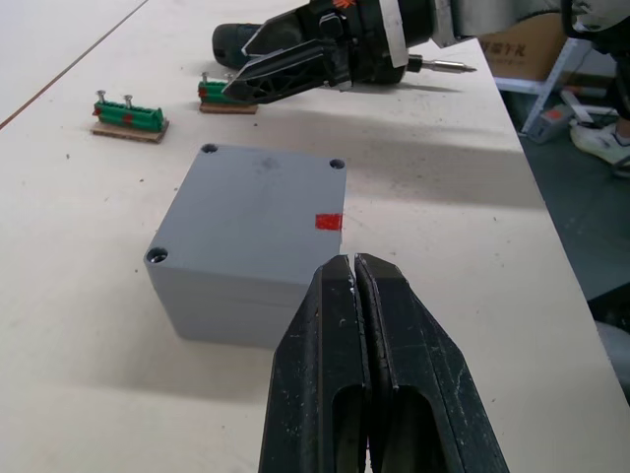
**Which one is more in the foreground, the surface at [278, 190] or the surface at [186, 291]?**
The surface at [186, 291].

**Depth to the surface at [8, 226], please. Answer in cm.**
Around 21.1 cm.

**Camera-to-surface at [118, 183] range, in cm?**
Around 23.9 cm.

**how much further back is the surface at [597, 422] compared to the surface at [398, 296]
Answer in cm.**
Around 9.3 cm.

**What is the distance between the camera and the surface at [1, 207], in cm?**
Around 22.0 cm.

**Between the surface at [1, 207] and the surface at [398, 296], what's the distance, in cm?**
Around 24.6 cm.

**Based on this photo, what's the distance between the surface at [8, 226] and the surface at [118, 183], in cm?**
Around 6.1 cm.

